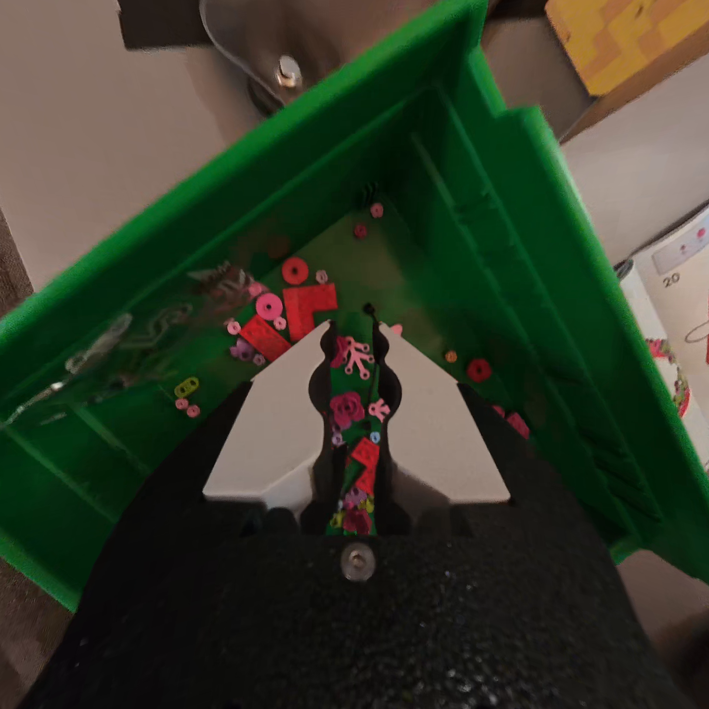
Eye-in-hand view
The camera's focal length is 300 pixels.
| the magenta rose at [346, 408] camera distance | 20.0 cm |
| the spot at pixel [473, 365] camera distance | 20.5 cm |
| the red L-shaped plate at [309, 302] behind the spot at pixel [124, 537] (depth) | 12.9 cm |
